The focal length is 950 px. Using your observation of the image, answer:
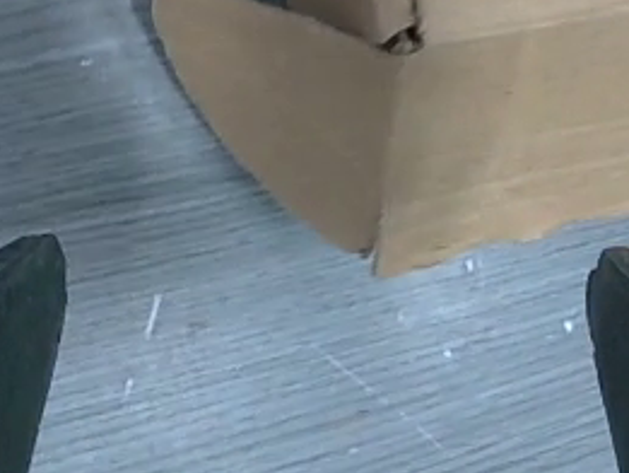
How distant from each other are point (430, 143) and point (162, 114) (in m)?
0.063

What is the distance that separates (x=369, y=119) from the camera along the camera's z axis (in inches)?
6.55

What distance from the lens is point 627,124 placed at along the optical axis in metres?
0.188

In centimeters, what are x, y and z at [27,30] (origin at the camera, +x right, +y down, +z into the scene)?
(-5.9, -4.2, 19.1)

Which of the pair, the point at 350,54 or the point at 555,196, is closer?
the point at 350,54

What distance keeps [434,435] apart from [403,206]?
0.267ft

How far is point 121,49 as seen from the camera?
19.7 centimetres

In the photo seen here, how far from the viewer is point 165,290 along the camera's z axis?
212mm

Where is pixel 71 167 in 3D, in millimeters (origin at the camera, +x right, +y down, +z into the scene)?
(-51, -15, 200)

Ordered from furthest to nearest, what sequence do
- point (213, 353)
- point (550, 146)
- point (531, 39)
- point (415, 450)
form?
point (415, 450) > point (213, 353) > point (550, 146) > point (531, 39)

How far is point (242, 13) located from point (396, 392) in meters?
0.105

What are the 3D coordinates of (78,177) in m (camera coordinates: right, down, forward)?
(-0.050, -0.013, 0.201)

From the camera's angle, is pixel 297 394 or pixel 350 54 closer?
pixel 350 54

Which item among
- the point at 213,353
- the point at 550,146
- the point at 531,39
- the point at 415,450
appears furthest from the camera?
the point at 415,450

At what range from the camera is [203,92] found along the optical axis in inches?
7.81

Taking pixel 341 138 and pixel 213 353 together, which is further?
pixel 213 353

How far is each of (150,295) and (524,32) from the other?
102mm

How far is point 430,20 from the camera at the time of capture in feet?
0.493

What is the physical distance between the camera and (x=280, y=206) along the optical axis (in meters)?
0.216

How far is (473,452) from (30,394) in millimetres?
139

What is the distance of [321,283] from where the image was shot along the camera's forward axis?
223mm

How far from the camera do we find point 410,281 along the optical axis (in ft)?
0.753

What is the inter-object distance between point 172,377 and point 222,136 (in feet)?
0.184
